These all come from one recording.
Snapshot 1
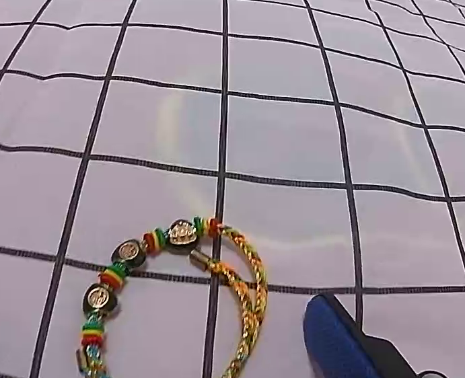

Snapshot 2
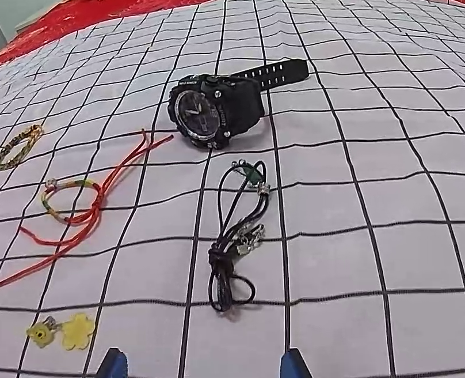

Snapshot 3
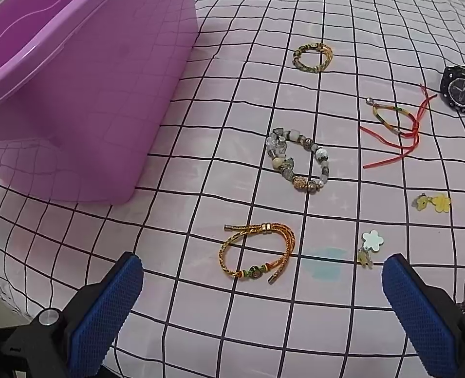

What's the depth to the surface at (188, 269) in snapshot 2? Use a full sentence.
In camera coordinates, the surface at (188, 269) in snapshot 2 has a depth of 17.5 centimetres.
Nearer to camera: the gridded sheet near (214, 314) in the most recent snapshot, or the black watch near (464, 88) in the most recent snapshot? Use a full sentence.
In the depth comparison of the gridded sheet near (214, 314) in the most recent snapshot and the black watch near (464, 88) in the most recent snapshot, the closer one is the gridded sheet.
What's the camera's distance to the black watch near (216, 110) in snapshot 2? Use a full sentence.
The black watch near (216, 110) in snapshot 2 has a depth from the camera of 23.0 centimetres.
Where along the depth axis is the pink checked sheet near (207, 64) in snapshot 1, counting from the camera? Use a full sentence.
Along the camera's viewing axis, the pink checked sheet near (207, 64) in snapshot 1 is 17.2 centimetres out.
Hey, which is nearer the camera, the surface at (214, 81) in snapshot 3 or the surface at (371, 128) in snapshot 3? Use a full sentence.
The nearer to the camera, of the surface at (214, 81) in snapshot 3 and the surface at (371, 128) in snapshot 3, is the surface at (371, 128) in snapshot 3.
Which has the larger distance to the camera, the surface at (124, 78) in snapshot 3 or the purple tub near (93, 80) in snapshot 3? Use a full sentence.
Between the purple tub near (93, 80) in snapshot 3 and the surface at (124, 78) in snapshot 3, the one that lies farther from the camera is the surface at (124, 78) in snapshot 3.
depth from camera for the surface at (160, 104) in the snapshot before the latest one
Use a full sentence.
Along the camera's viewing axis, the surface at (160, 104) in the snapshot before the latest one is 30.2 centimetres out.
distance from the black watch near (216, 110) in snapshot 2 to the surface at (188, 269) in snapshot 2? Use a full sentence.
Taking depth into account, the black watch near (216, 110) in snapshot 2 and the surface at (188, 269) in snapshot 2 are 10.9 centimetres apart.
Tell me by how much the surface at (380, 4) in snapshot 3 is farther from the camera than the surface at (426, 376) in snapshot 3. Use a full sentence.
The distance from the camera to the surface at (380, 4) in snapshot 3 exceeds that to the surface at (426, 376) in snapshot 3 by 25.3 centimetres.
